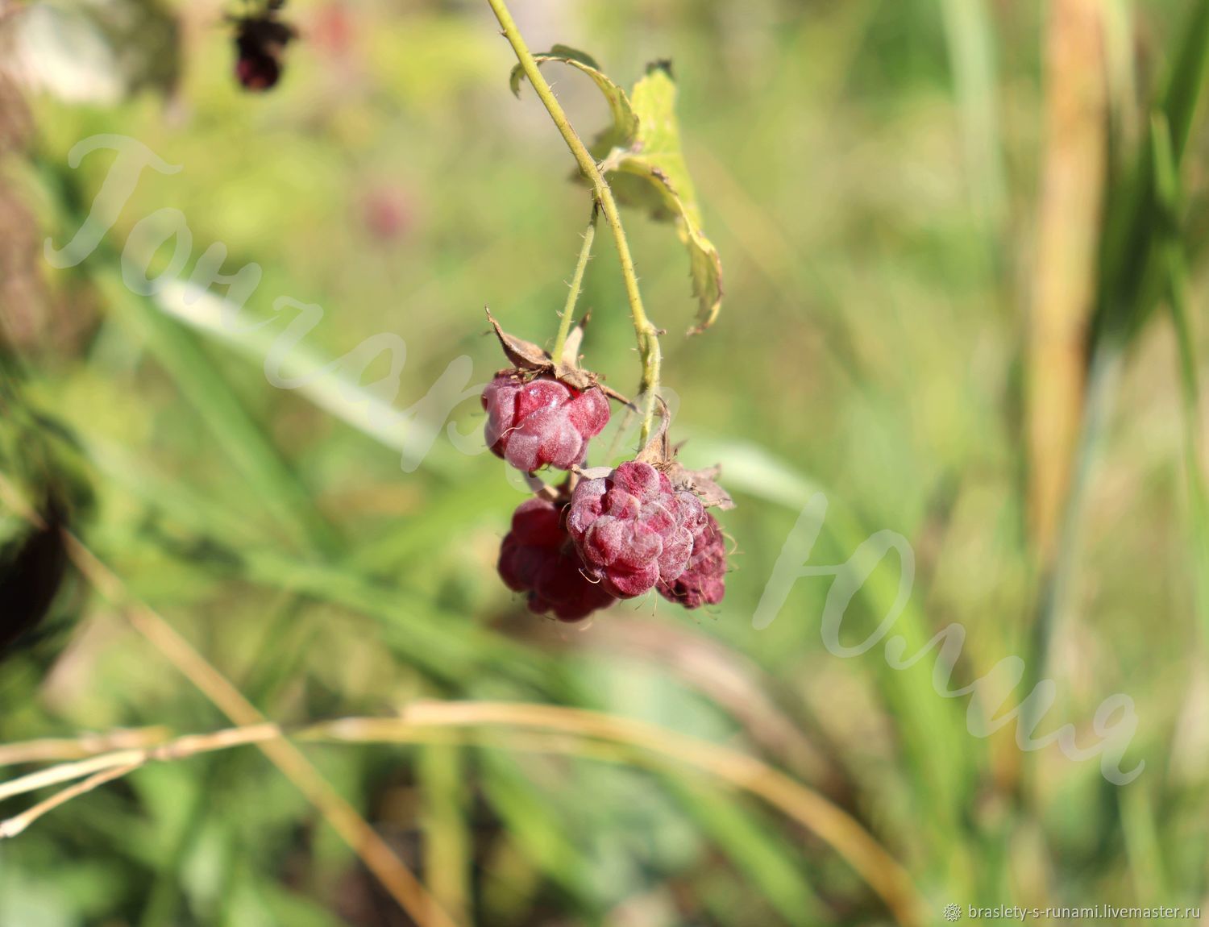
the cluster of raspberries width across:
0.019 meters
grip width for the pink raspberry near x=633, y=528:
0.013 meters
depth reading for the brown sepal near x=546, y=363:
0.143 meters
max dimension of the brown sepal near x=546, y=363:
0.016 meters
